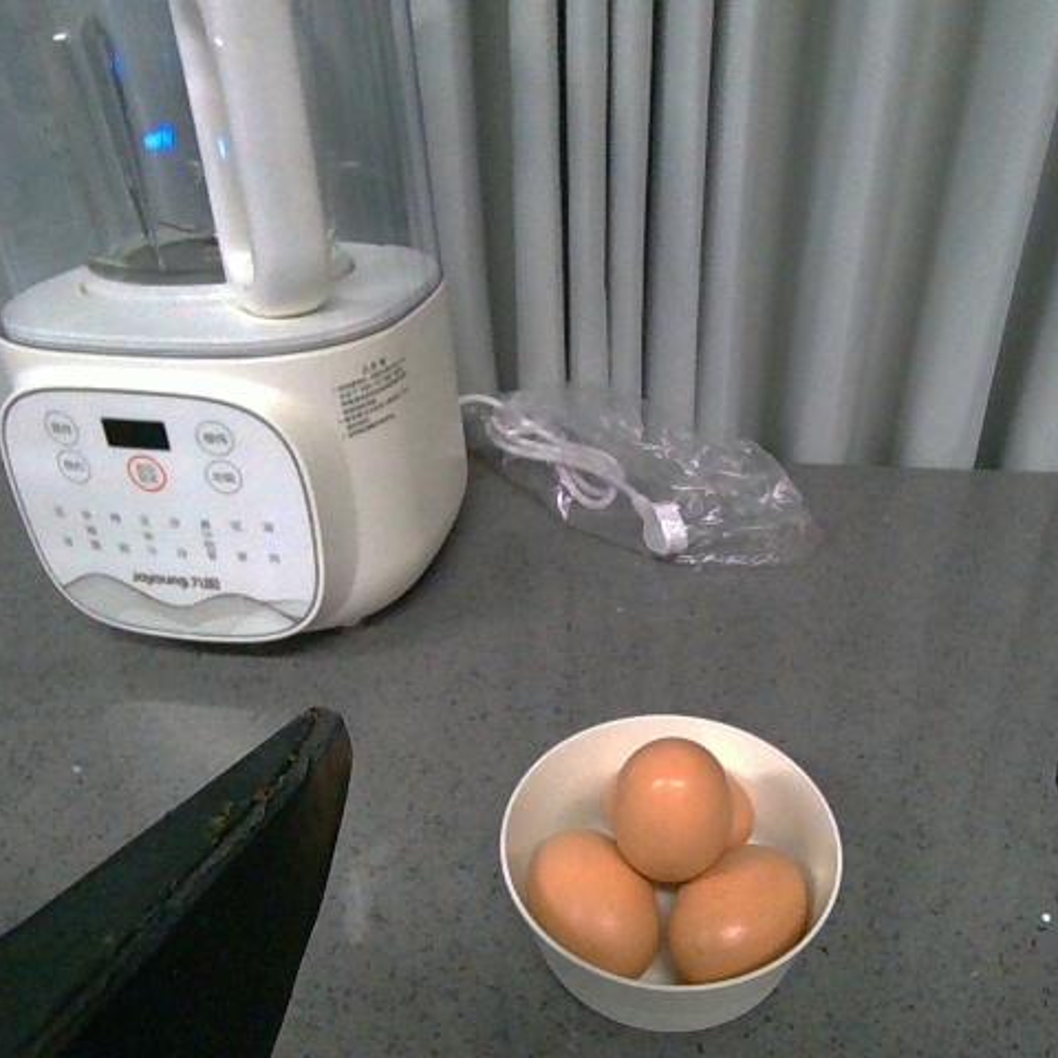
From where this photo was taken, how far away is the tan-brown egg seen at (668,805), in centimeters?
Looks like 28.2cm.

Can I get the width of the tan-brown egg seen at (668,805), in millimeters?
44mm wide.

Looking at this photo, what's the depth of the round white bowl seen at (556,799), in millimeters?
337mm.

